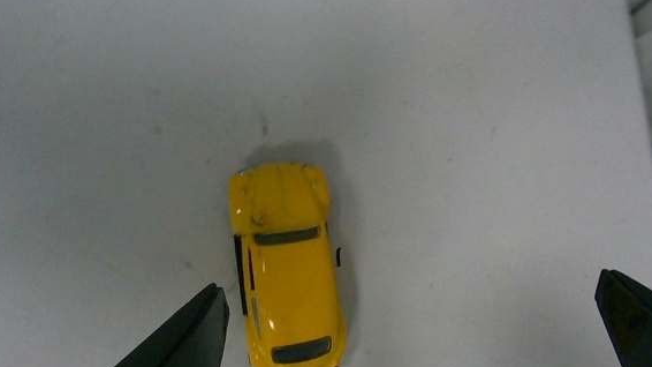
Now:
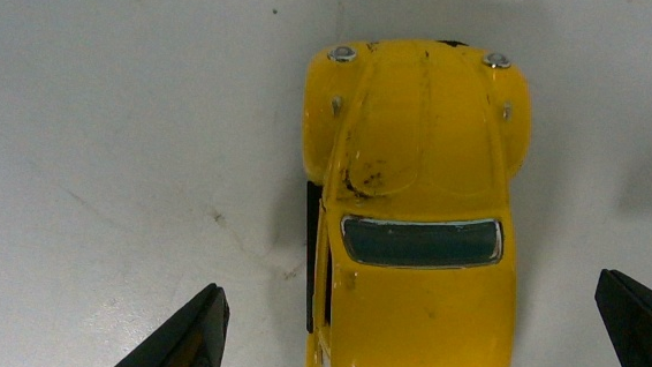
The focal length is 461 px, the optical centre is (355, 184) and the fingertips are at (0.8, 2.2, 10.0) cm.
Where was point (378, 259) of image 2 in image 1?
[270, 244]
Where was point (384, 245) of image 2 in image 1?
[272, 240]
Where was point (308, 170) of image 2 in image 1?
[233, 227]
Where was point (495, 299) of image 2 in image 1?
[321, 252]
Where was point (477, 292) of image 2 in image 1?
[313, 250]
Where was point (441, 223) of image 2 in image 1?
[295, 230]
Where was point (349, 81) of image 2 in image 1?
[247, 181]
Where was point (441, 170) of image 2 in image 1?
[288, 207]
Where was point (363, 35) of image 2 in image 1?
[251, 165]
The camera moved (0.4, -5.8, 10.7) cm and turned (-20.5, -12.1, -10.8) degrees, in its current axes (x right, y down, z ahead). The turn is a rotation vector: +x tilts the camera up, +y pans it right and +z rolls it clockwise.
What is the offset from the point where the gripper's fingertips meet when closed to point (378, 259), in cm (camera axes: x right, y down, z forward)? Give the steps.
In image 1: (270, 244)
Lens distortion: small
Corrected for the turn = (270, 244) rotated by (20.5, 12.1, 10.8) degrees = (374, 70)
Disparity in y = 70 - 259 = -189 px
Pixels from centre = 70 - 184 = -114 px
Depth = (focal length × move down - pixels from centre × move ahead) / disparity = (461 × (-5.8) - (-114) × 10.7) / (-189) = (-2673.8 - (-1219.8)) / (-189) = -1454 / (-189) = 7.7 cm
Right of the camera = (x - centre x) × depth / focal length = (378 - 355) × 7.7 / 461 = 0.4 cm
Down from the camera = (y - centre y) × depth / focal length = (259 - 184) × 7.7 / 461 = 1.3 cm
From the fingertips = (right, down, depth) - fingertips = (0.4, 1.3, 7.7) - (0.8, 2.2, 10.0) = (-0.4, -0.9, -2.3) cm
Would closing now pinch that exact spot? no
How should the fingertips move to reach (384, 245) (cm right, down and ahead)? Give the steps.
In image 1: (272, 240)
Lens distortion: small
Corrected for the turn = (272, 240) rotated by (20.5, 12.1, 10.8) degrees = (377, 66)
Disparity in y = 66 - 245 = -179 px
Pixels from centre = 66 - 184 = -118 px
Depth = (focal length × move down - pixels from centre × move ahead) / disparity = (461 × (-5.8) - (-118) × 10.7) / (-179) = (-2673.8 - (-1262.6)) / (-179) = -1411.2 / (-179) = 7.9 cm
Right of the camera = (x - centre x) × depth / focal length = (384 - 355) × 7.9 / 461 = 0.5 cm
Down from the camera = (y - centre y) × depth / focal length = (245 - 184) × 7.9 / 461 = 1.0 cm
From the fingertips = (right, down, depth) - fingertips = (0.5, 1.0, 7.9) - (0.8, 2.2, 10.0) = (-0.3, -1.2, -2.1) cm
Would closing now pinch that exact spot? no
